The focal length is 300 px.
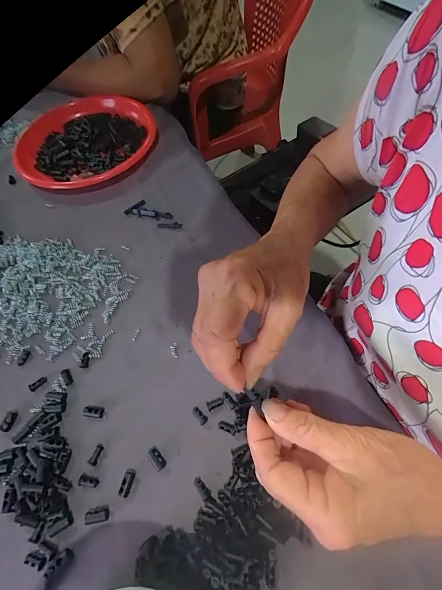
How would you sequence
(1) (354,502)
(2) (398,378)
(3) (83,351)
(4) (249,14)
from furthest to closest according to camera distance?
(4) (249,14), (3) (83,351), (2) (398,378), (1) (354,502)

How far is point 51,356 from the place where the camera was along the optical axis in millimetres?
327

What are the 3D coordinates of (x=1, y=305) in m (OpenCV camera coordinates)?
(-0.262, 0.012, 0.357)

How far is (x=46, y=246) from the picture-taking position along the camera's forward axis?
39.4 cm

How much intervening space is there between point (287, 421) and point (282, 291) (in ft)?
0.27

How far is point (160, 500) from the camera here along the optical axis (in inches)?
10.18

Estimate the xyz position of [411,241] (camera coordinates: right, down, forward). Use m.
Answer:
(0.135, -0.038, 0.211)

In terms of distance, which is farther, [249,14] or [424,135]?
[249,14]

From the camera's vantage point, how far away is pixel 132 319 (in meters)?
0.34

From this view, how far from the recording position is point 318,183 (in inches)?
11.49

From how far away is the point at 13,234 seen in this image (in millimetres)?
416

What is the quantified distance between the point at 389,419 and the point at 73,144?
22.14 inches

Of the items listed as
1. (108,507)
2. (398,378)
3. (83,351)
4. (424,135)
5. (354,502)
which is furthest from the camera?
(83,351)

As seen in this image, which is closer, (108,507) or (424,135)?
(424,135)

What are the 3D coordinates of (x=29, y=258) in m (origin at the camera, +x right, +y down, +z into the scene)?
(-0.247, -0.048, 0.385)

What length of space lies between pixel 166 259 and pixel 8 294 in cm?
19.5

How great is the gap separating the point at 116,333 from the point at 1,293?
0.16 metres

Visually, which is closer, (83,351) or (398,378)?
(398,378)

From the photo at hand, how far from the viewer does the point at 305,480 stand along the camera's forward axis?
0.17 metres

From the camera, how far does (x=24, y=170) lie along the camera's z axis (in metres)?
0.45

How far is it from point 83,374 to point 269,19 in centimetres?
97.3

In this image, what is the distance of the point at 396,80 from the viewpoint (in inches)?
8.08

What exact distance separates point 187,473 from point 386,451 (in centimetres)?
17.6
